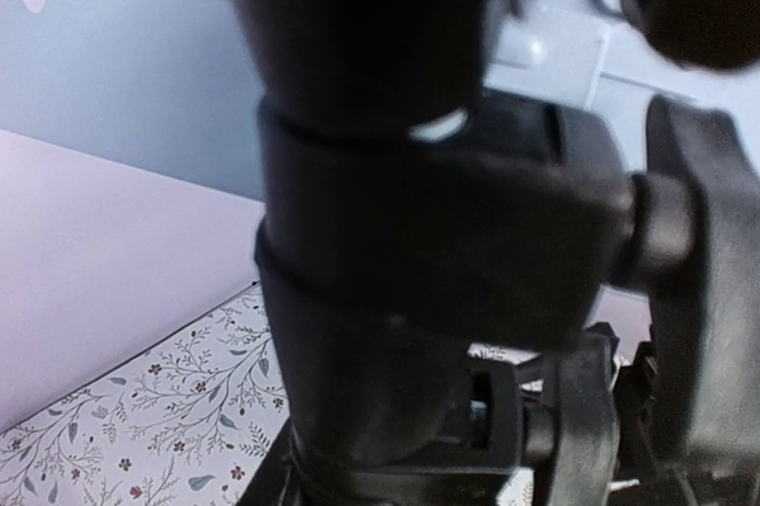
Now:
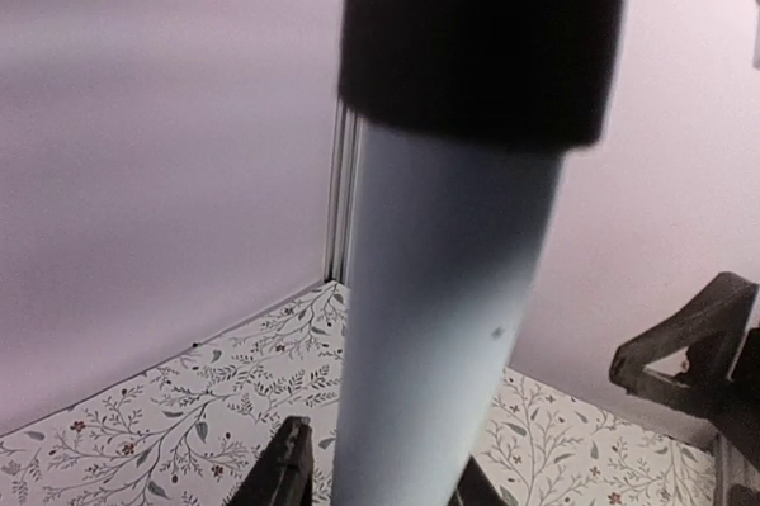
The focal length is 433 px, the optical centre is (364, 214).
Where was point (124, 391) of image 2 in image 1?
[194, 333]
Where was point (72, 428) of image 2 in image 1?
[150, 371]
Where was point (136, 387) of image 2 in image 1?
[204, 328]
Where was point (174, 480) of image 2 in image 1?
[241, 412]
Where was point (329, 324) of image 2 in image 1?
hidden
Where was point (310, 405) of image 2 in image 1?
hidden
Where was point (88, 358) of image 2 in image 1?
[159, 307]
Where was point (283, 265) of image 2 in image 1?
hidden
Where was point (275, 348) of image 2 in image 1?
hidden
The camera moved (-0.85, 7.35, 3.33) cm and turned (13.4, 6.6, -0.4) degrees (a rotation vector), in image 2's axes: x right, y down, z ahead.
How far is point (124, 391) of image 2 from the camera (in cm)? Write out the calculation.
Match in image 1: (194, 333)
Lens distortion: too large to triangulate
Estimated depth ≈ 46.0 cm
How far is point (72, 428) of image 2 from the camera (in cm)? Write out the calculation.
Match in image 1: (150, 371)
Lens distortion: too large to triangulate
Estimated depth ≈ 38.6 cm
